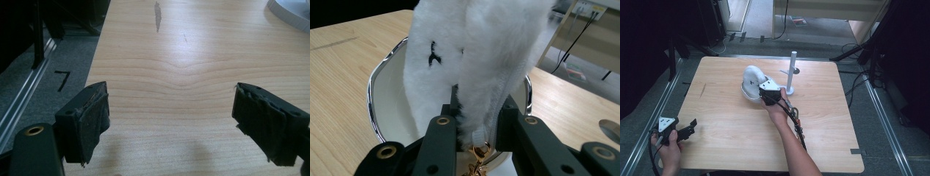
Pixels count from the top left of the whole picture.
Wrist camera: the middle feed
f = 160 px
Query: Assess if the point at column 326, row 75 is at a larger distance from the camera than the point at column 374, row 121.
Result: yes
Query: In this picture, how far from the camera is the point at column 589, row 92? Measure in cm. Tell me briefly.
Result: Along the camera's viewing axis, the point at column 589, row 92 is 31.4 cm out.
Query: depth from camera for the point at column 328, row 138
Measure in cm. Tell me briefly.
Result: The distance between the lens and the point at column 328, row 138 is 16.9 cm.
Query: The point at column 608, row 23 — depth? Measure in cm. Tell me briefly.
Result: Along the camera's viewing axis, the point at column 608, row 23 is 100.3 cm out.
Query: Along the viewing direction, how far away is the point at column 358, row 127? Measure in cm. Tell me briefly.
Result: The point at column 358, row 127 sits 18.4 cm from the camera.
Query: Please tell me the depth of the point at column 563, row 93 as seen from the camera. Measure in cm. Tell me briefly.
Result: The point at column 563, row 93 sits 29.7 cm from the camera.
